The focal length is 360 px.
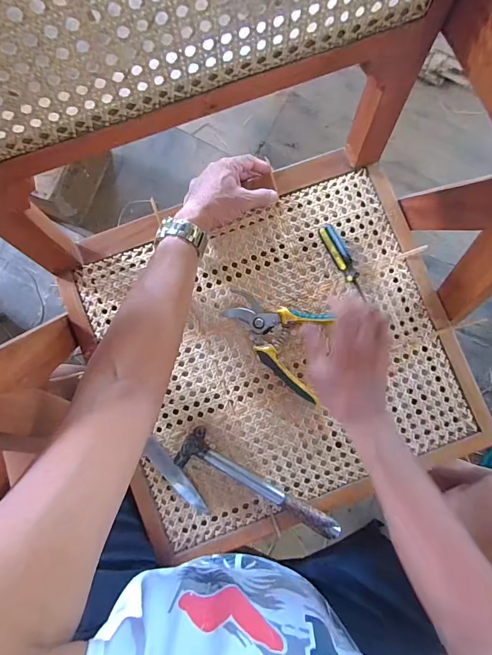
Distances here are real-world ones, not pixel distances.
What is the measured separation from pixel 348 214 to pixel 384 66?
0.615ft

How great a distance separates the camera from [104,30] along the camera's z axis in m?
0.252

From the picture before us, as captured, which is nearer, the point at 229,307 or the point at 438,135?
the point at 229,307

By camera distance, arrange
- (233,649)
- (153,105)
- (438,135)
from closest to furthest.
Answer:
(233,649) → (153,105) → (438,135)

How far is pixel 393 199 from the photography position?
0.533 m

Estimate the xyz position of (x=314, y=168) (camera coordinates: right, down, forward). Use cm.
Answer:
(10.1, -23.7, 53.6)

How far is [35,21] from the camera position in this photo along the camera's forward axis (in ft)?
0.767

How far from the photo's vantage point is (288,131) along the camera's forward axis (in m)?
1.047

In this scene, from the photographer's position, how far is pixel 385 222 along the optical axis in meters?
0.531

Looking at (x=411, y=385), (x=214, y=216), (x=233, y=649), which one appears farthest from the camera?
(x=411, y=385)

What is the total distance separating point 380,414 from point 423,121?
3.060 feet

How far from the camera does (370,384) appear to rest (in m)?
0.406

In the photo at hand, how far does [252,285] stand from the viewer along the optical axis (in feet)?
1.710

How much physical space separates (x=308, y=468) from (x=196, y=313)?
10.63 inches

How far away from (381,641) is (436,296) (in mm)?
432

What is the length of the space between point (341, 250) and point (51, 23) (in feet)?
1.256

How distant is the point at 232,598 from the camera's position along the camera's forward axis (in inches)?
12.42

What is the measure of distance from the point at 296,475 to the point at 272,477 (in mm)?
34

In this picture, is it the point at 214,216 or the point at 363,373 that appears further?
the point at 214,216

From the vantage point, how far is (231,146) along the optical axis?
103.9cm

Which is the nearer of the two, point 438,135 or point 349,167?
point 349,167

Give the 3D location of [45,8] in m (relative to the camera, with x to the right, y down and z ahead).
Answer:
(-0.127, -0.204, 0.229)

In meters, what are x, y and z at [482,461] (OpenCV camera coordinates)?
(0.623, 0.353, 0.947)
